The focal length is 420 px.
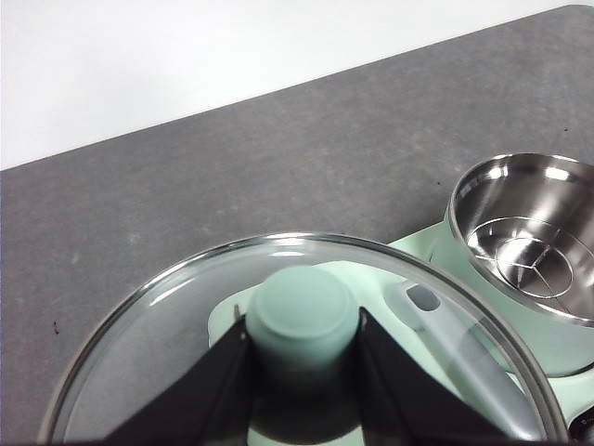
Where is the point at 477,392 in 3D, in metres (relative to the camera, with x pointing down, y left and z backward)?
(0.060, -0.061, -0.149)

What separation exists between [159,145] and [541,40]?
686mm

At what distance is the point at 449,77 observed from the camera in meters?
0.689

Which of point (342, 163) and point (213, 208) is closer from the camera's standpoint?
point (213, 208)

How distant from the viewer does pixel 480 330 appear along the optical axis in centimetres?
15.6

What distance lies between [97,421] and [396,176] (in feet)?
1.519

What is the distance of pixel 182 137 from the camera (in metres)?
0.600

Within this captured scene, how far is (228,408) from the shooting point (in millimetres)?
84

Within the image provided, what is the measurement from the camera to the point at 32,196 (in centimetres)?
52.7

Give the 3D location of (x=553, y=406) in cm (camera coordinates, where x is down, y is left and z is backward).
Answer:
(5.9, -8.0, -13.5)

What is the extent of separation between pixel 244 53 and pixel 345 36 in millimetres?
170

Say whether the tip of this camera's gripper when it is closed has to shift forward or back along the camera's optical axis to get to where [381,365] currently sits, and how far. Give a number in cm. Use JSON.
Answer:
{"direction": "back", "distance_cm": 4.6}

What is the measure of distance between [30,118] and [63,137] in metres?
0.046

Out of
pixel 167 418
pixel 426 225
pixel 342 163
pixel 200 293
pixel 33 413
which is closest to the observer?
pixel 167 418

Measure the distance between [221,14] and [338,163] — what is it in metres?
0.245

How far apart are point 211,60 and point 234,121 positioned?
3.42 inches

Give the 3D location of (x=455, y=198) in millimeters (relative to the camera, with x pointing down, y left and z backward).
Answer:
(-19, -116, -323)

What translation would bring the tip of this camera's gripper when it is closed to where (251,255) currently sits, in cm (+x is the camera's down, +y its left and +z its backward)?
(-1.3, 2.2, -4.7)

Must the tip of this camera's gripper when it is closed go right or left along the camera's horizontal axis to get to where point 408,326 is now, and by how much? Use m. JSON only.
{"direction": "right", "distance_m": 0.041}

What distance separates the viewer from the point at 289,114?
63.2 cm

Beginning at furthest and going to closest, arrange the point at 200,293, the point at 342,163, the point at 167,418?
the point at 342,163 > the point at 200,293 > the point at 167,418

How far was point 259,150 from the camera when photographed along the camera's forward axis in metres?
0.581

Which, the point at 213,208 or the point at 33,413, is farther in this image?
the point at 213,208

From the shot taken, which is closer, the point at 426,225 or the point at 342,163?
the point at 426,225

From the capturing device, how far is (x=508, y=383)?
5.77 inches

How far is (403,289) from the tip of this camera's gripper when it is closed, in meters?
0.054

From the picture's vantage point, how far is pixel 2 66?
18.59 inches
